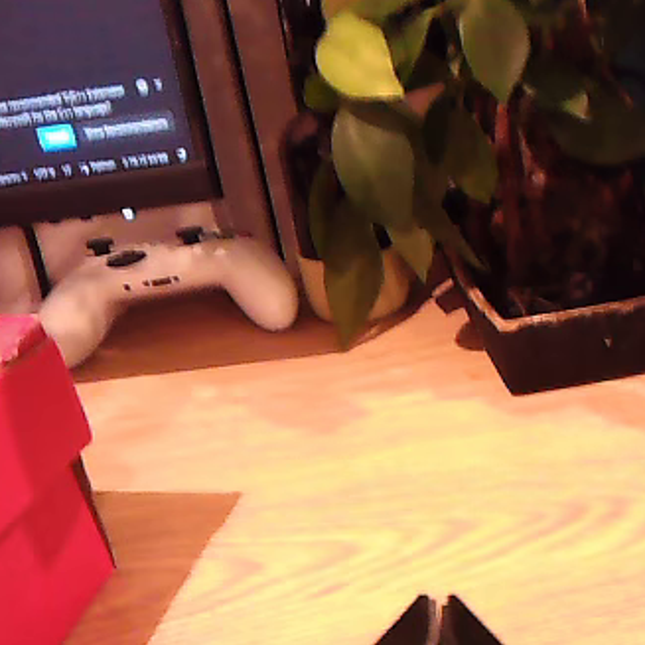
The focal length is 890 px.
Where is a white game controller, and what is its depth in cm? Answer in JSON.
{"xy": [77, 314], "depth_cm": 53.5}
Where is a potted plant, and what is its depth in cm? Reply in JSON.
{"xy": [501, 137], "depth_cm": 45.3}
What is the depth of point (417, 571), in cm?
34.2
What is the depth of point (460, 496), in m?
0.38
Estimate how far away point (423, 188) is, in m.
0.43
